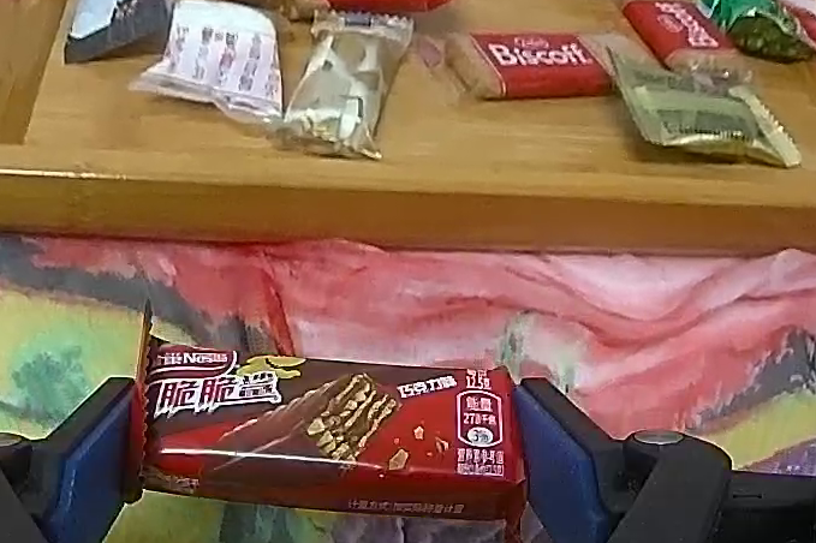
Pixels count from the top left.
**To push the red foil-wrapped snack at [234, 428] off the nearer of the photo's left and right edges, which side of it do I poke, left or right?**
right

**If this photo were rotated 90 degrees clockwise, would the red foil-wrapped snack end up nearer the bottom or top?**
top

